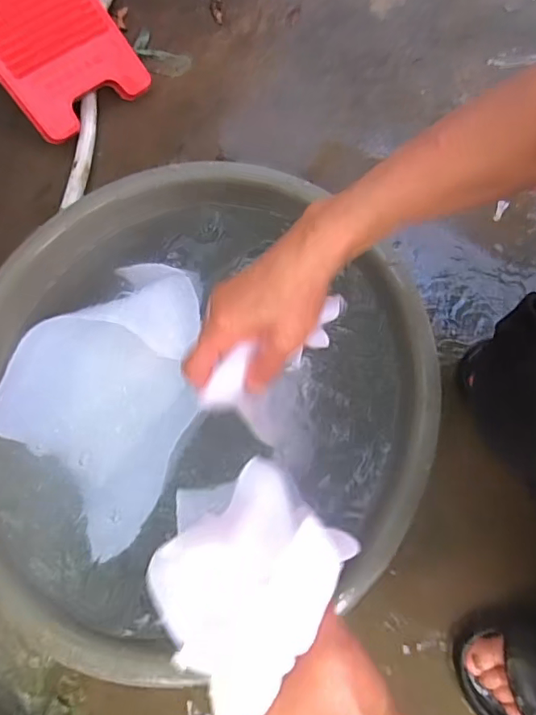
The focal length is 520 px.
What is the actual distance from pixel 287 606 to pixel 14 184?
856 millimetres

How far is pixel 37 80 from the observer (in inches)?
30.16

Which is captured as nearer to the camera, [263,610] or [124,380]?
[263,610]

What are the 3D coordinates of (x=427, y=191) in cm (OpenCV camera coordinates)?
(11.0, -11.5, 33.2)

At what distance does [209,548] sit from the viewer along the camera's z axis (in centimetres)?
28.5

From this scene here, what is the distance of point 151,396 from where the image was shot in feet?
2.05

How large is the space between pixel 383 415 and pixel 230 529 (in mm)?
319

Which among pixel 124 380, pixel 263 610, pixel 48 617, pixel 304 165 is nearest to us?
pixel 263 610

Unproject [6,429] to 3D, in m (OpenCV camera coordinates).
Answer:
(-0.271, 0.064, 0.605)

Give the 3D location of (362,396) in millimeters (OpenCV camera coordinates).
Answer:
(107, 35, 585)

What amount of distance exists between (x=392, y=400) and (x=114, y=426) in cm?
30.6

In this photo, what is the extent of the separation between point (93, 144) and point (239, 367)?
632 mm

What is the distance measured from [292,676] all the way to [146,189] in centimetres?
50.9

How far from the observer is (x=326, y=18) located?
830mm

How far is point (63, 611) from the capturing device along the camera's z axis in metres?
0.54

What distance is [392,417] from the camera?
0.58 metres

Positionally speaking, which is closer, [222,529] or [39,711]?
[222,529]

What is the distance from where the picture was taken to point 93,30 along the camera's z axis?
30.36 inches

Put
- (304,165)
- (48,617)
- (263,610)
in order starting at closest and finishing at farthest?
1. (263,610)
2. (48,617)
3. (304,165)

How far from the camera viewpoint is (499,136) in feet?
1.04

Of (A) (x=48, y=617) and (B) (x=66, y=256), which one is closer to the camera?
(A) (x=48, y=617)

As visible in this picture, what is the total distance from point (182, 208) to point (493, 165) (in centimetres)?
41.8

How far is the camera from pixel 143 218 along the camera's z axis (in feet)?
2.11
